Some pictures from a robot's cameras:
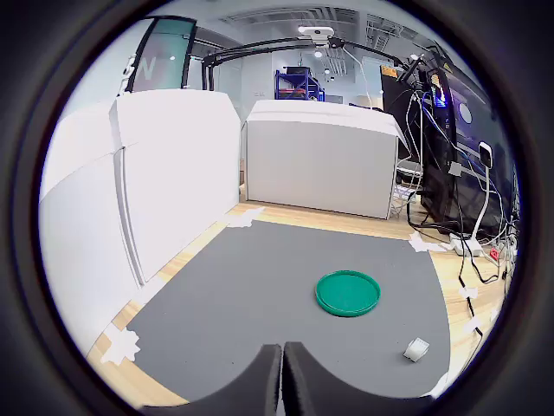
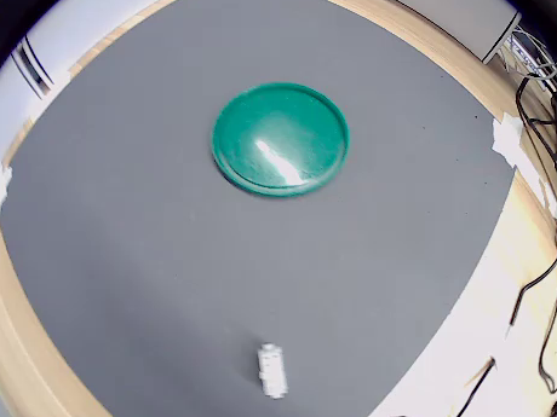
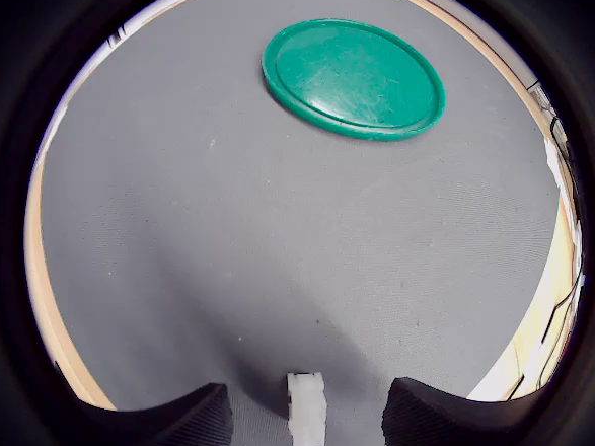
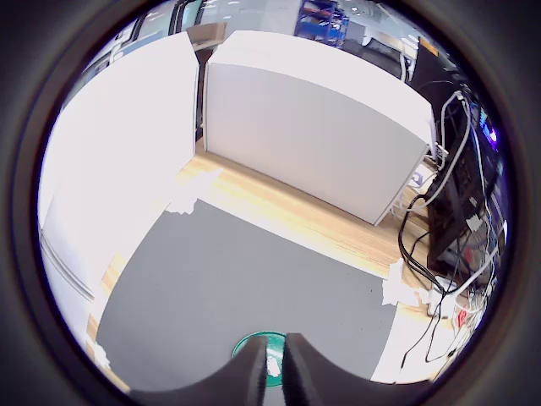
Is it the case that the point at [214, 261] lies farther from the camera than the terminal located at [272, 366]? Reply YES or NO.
YES
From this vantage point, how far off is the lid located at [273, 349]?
237 millimetres
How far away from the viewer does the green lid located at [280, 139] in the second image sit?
216 millimetres
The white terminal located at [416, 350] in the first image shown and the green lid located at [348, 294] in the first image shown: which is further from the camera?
the green lid
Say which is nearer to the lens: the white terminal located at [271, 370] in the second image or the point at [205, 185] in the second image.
the white terminal located at [271, 370] in the second image
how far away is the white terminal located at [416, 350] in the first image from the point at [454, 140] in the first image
434 millimetres
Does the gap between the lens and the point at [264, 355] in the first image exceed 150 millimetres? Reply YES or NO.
NO
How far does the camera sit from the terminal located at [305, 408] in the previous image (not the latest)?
66 millimetres
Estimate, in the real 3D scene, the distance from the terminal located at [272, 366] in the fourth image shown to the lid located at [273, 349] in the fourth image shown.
26 millimetres
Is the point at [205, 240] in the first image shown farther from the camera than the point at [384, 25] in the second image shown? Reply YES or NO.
YES
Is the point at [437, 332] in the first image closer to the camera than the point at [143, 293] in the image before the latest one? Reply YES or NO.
NO
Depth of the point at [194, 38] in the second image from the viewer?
251 millimetres
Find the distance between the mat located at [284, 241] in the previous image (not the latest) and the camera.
96 millimetres
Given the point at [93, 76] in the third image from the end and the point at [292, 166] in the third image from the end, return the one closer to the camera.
the point at [292, 166] in the third image from the end
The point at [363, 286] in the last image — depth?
308 millimetres
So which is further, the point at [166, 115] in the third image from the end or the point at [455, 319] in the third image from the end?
the point at [166, 115] in the third image from the end
